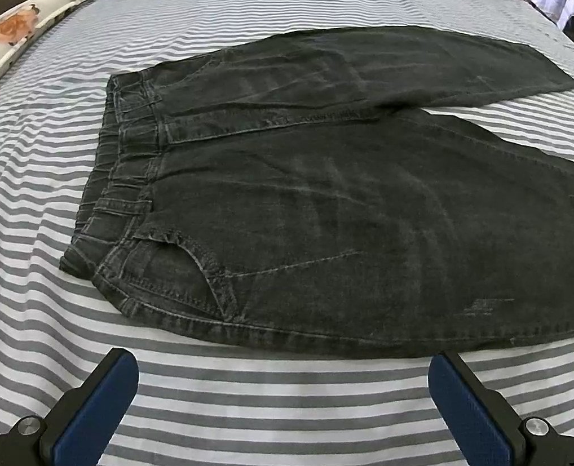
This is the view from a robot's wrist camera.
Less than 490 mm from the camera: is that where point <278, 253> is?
Yep
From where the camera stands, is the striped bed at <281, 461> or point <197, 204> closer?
striped bed at <281, 461>
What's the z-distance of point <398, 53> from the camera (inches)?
15.9
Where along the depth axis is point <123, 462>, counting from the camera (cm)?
16.5
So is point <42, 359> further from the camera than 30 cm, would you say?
Nope
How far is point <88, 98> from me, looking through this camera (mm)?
394
